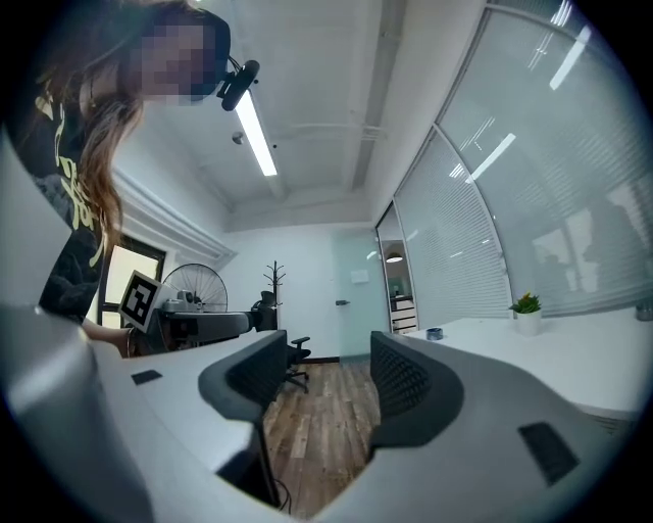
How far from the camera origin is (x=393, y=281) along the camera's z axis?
9.138 feet

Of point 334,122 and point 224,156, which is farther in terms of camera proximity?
point 224,156

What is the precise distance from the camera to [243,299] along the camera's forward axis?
2584 mm

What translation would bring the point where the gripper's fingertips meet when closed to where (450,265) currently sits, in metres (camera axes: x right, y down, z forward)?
(1.030, 0.013, 0.972)

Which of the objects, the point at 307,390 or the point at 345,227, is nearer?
the point at 307,390

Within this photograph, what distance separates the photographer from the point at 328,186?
3.319 metres

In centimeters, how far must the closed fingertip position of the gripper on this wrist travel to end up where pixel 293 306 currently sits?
259.3

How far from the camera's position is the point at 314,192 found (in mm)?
3300

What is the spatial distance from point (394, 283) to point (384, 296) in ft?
1.399

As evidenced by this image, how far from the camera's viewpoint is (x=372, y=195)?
281.8cm

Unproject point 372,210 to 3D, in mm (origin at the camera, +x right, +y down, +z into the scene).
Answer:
(901, -918, 2910)

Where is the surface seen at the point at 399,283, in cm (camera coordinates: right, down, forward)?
(138.5, 50.6, 277.6)

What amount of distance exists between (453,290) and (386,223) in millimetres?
1846

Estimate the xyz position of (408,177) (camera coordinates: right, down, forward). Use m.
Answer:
(0.949, -0.936, 1.559)

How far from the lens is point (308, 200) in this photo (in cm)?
323.5

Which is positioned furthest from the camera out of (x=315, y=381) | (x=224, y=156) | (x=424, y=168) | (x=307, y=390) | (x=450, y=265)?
(x=224, y=156)

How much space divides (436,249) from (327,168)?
2524 mm

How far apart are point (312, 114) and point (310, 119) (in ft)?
0.230

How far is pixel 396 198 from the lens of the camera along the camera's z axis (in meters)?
1.937

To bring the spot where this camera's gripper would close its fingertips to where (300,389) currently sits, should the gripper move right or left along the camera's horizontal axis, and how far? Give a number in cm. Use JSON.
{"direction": "left", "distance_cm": 31.1}

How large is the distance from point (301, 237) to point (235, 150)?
1.947m

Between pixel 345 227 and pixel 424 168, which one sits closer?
pixel 424 168

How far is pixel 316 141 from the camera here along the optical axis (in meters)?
2.198

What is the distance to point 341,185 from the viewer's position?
327.6 centimetres

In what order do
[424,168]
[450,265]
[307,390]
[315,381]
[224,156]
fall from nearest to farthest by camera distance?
[450,265]
[424,168]
[307,390]
[315,381]
[224,156]

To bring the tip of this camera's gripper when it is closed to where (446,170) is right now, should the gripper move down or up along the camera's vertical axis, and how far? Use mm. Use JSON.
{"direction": "up", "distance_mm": 767}

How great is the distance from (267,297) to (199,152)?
105.85 inches
